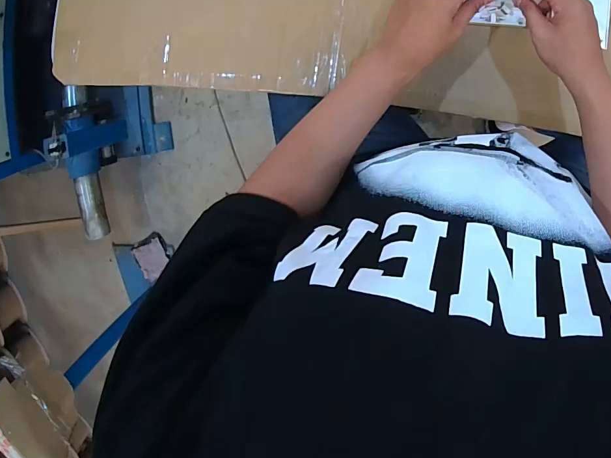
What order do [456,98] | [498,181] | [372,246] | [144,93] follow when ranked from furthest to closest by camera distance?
[144,93] → [456,98] → [498,181] → [372,246]

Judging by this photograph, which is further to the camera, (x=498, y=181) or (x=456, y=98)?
(x=456, y=98)

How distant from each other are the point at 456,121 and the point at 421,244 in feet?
3.35

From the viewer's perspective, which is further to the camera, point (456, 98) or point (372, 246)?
point (456, 98)

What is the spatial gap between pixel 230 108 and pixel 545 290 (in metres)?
1.25

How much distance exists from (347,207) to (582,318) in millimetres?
228

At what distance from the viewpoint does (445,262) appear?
234 mm

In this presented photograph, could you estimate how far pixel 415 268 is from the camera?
22.9 centimetres

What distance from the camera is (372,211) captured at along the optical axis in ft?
1.04

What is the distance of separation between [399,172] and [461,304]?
15.4cm

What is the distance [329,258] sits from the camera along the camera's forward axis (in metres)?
0.26

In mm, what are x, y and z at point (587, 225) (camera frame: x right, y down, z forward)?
(228, 0, 268)

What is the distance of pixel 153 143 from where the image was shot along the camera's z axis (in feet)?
4.63

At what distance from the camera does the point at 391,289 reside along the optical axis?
0.22 m

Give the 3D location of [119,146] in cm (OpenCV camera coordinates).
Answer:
(-74.5, -28.6, 141.3)

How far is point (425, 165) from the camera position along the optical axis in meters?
0.33

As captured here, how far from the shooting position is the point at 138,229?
5.244ft

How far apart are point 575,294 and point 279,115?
490mm

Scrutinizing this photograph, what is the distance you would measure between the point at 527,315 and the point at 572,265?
0.06 m

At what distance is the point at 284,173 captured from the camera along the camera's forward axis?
38.6 centimetres

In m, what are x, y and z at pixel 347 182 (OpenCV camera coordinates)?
(0.042, -0.047, 0.402)

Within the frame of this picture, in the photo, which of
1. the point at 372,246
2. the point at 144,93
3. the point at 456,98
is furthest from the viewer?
the point at 144,93
